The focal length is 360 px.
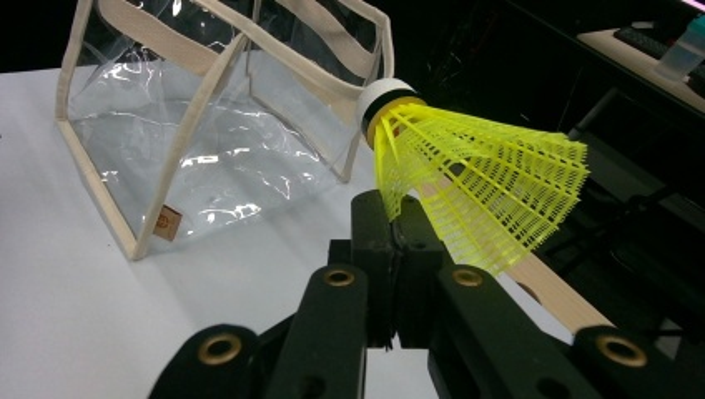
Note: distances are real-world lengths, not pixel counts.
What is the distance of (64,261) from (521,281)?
1.514ft

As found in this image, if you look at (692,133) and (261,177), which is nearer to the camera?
(261,177)

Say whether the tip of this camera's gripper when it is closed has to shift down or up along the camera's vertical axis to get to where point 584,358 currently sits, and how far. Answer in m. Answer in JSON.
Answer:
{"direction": "down", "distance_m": 0.018}

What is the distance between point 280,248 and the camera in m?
0.357

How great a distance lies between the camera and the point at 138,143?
0.390 metres

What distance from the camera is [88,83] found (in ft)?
1.226

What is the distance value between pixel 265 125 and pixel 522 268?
0.377 meters

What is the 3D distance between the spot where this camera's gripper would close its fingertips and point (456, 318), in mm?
52

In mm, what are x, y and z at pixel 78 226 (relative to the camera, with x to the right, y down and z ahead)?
(-239, 25, 314)

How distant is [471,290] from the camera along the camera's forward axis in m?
0.068

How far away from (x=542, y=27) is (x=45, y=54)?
1.214 m

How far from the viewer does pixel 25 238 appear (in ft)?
0.969

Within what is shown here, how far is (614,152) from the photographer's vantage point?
1.326m

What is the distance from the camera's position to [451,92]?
1.909 metres

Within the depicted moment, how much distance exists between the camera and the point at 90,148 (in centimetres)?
36.8

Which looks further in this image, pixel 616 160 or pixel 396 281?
pixel 616 160

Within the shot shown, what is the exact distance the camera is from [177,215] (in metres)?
0.294

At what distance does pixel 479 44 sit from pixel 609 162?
2.638ft

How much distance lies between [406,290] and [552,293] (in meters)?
0.433

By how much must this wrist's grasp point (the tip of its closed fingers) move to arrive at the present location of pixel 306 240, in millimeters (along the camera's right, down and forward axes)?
(-55, 36, 261)

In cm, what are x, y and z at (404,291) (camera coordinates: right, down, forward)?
(1.2, 2.0, 7.9)

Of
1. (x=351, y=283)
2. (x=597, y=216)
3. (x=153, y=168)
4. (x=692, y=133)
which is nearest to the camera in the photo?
(x=351, y=283)

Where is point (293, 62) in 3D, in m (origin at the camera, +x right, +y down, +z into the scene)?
(-0.036, -0.083, 0.219)

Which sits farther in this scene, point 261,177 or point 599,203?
point 599,203

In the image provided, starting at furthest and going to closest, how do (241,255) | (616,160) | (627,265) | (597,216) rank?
1. (597,216)
2. (616,160)
3. (627,265)
4. (241,255)

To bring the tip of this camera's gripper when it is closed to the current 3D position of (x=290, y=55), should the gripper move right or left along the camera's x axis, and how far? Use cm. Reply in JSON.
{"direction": "left", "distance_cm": 4.7}

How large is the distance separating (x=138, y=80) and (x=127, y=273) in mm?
226
